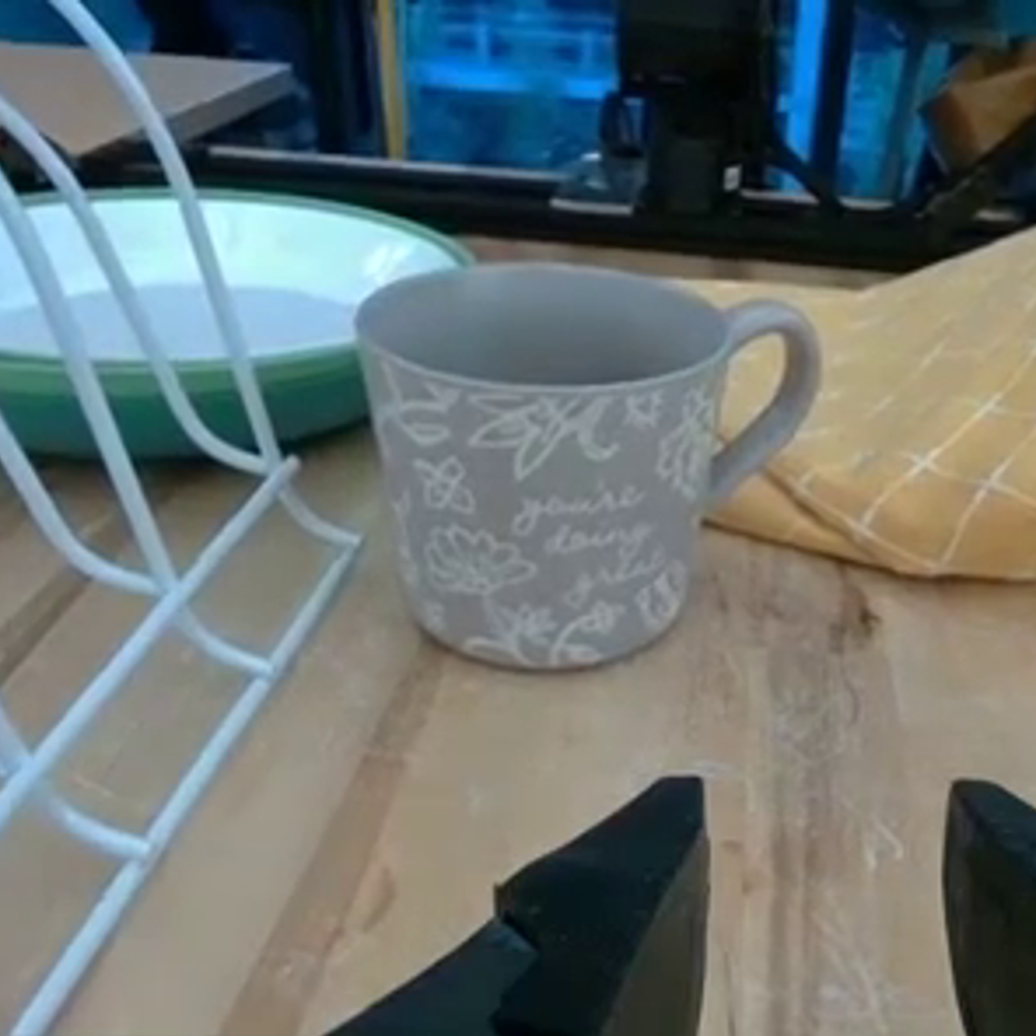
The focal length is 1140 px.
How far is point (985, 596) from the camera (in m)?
0.384
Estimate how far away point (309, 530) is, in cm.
39.2
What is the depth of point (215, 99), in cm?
99.8
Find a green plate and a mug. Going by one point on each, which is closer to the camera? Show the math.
Green plate: at (313, 383), depth ≈ 40.6 cm
Mug: at (579, 575), depth ≈ 31.2 cm
Comparison: 31.2 < 40.6
Closer to the camera: mug
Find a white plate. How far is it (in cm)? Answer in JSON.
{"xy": [313, 257], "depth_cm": 54.8}
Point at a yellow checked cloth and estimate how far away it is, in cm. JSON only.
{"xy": [988, 456], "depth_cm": 37.1}
